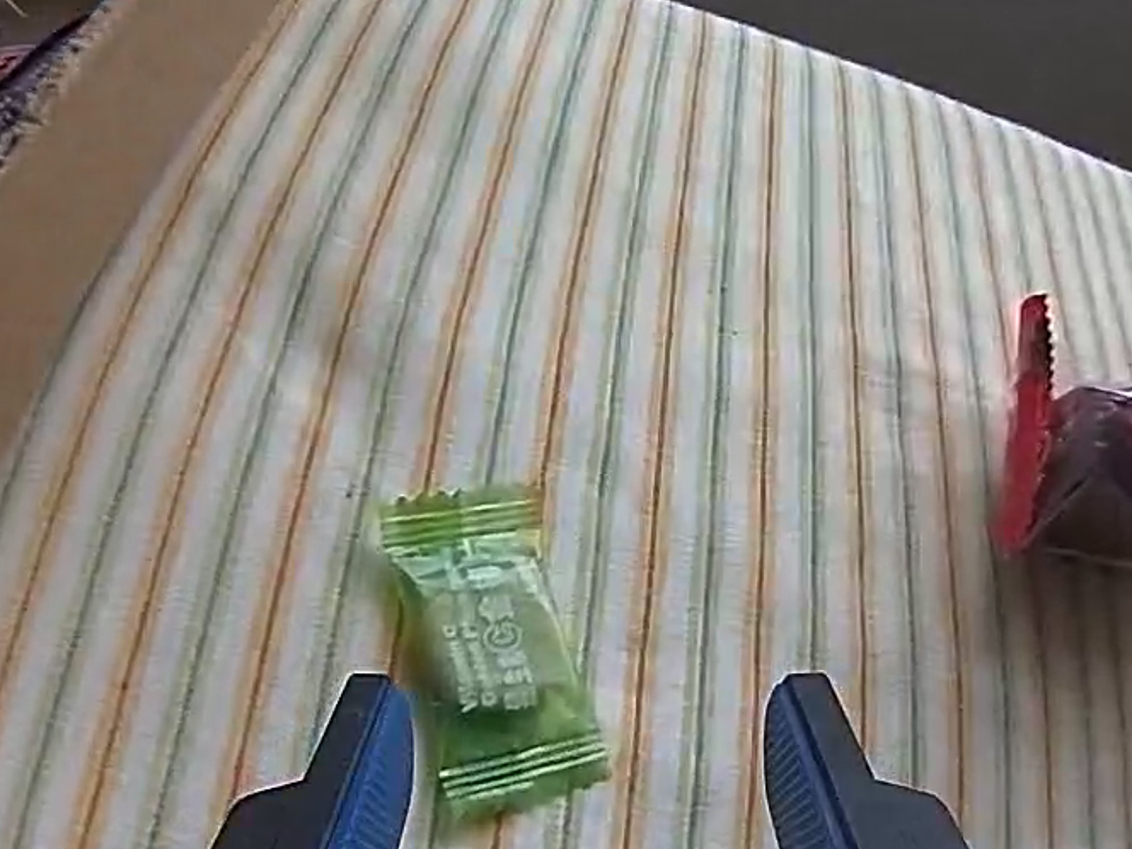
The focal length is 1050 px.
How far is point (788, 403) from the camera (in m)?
0.19
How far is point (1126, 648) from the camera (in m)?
0.18
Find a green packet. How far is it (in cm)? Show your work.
Location: (508, 703)
Edges: (454, 491), (532, 803)
Size in the image = sqrt((532 - 454)^2 + (803 - 491)^2) = 322 px
Physical size ≈ 4.8 cm
Distance = focal length * physical size / size in the image = 1050 * 4.8 / 322 = 15.7 cm
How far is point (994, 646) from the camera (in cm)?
17.5
